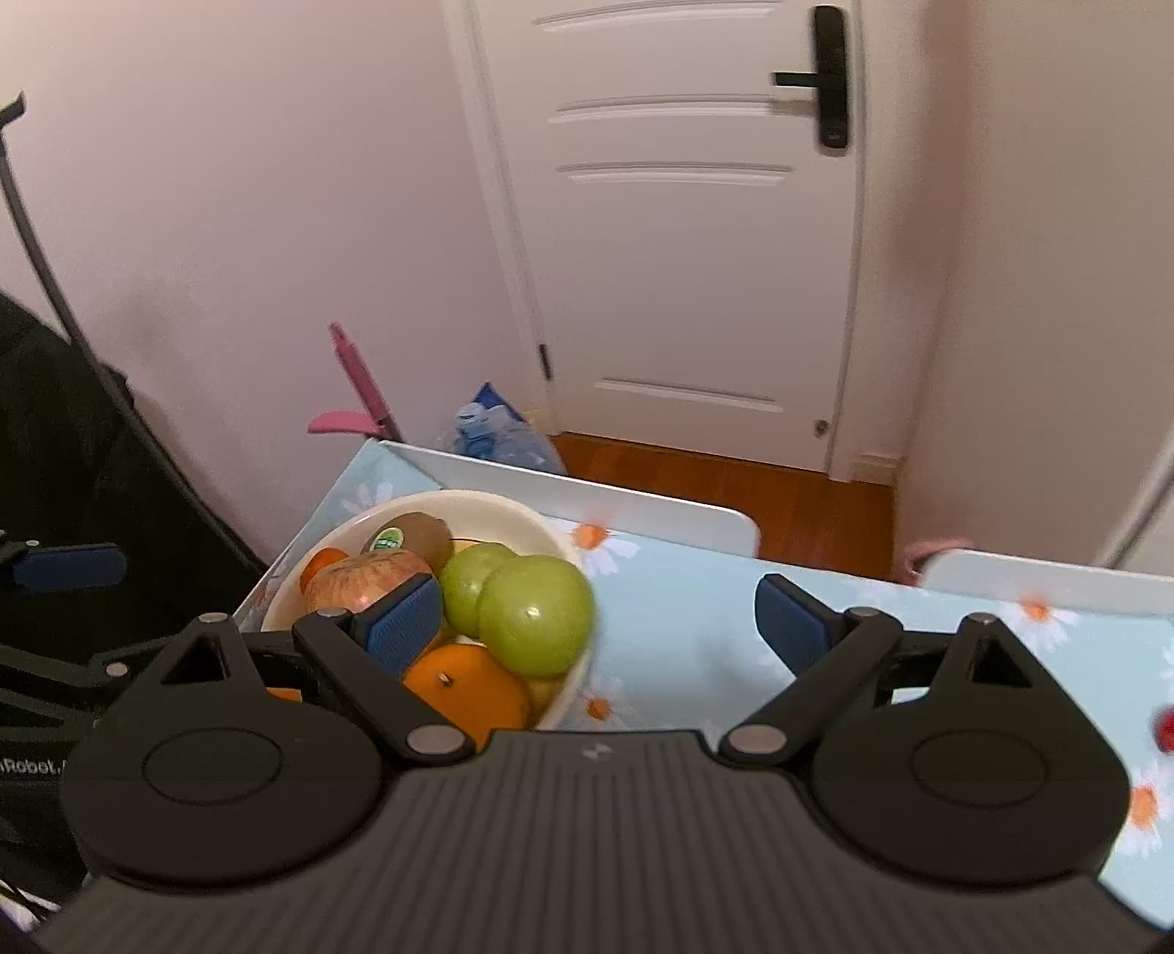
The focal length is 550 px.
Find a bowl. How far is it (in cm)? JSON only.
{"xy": [475, 514], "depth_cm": 34.0}
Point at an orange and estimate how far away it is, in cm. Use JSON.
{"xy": [458, 680], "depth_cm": 22.2}
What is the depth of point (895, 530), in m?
1.177
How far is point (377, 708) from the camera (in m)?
0.062
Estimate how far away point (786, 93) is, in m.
0.801
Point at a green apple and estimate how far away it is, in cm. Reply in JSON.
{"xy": [536, 607], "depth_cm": 22.6}
